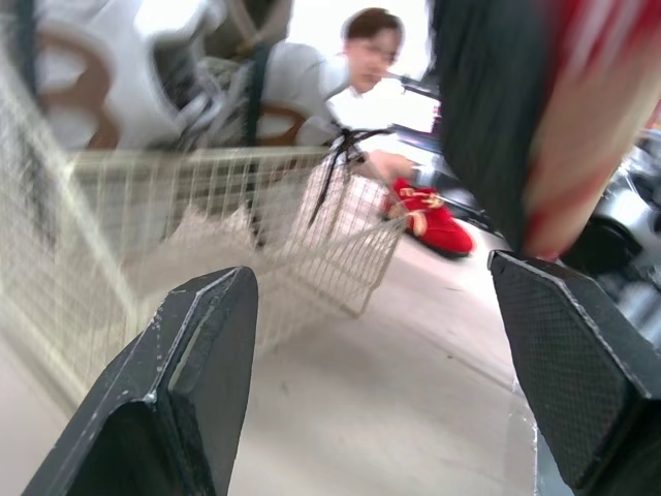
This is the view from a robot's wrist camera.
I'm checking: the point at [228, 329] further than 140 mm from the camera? no
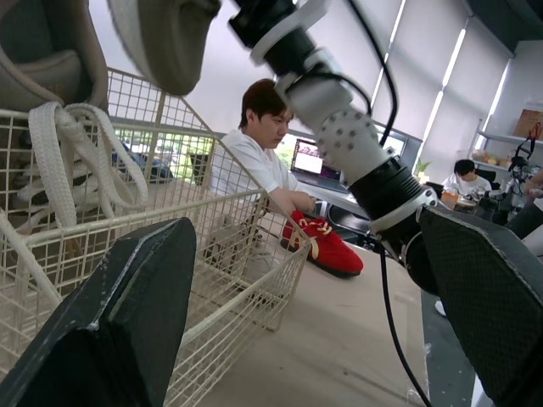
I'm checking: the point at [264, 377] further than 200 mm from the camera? yes
